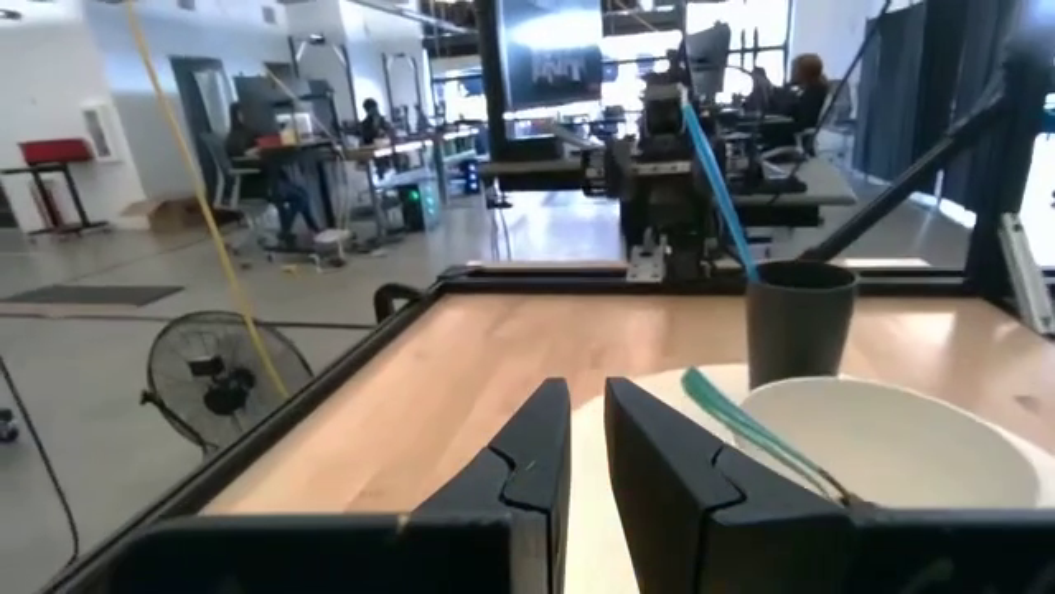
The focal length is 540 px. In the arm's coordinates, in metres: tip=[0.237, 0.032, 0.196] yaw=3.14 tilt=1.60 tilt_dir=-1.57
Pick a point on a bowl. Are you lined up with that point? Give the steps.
Bowl: at (892, 438)
Going straight down, the gripper lands: below the image
Error right in the image: about 0.210 m
Error up in the image: about 0.197 m
Image right, in the arm's axes = (cos(yaw), sin(yaw)) = (cos(3.14), sin(3.14)) = (-1.000, 0.002)
Image up, in the arm's axes = (-sin(yaw), cos(yaw)) = (-0.002, -1.000)
Move = error right * image right + error up * image up = 0.210 * (-1.000, 0.002) + 0.197 * (-0.002, -1.000) = (-0.210, -0.197) m
Goal = tip + move = (0.237, 0.032) + (-0.210, -0.197) = (0.027, -0.165) m
Length of the move = sqrt((-0.210)^2 + (-0.197)^2) = 0.288 m
Lined up (within 0.02 m)? 0.288 >= 0.02, so no
